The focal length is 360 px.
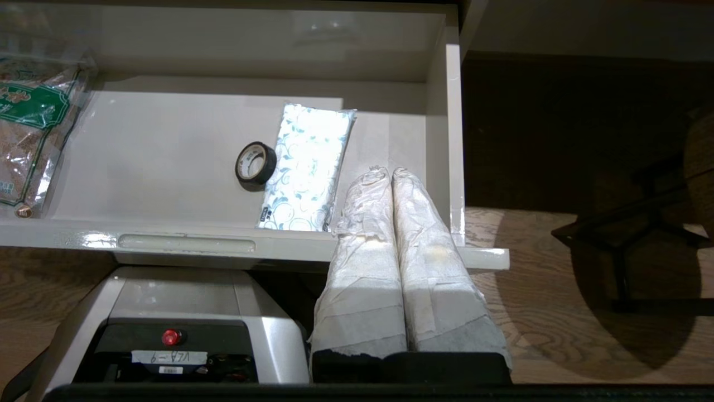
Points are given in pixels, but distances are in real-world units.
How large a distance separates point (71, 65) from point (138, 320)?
1.393 feet

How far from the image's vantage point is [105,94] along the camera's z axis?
0.57 meters

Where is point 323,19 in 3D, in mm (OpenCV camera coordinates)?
(-44, -225, 439)

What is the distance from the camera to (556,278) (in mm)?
872

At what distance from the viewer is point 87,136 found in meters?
0.56

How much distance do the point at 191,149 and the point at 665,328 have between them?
109.7 cm

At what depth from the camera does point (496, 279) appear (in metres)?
0.88

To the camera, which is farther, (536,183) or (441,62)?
(536,183)

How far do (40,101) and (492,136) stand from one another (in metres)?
0.94

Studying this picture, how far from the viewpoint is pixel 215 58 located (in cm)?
52.8

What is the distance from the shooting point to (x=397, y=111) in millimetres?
563

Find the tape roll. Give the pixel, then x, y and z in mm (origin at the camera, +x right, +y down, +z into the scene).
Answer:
(256, 163), at (-153, -58, 533)

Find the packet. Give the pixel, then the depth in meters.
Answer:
(307, 168), 0.502 meters

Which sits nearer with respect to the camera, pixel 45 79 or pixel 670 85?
pixel 45 79

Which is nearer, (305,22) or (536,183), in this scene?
(305,22)

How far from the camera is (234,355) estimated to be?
0.61 metres

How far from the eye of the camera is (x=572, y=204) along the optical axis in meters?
0.91

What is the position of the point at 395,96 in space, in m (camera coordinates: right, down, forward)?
(0.056, -0.167, 0.568)

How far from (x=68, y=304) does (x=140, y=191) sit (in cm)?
57.0
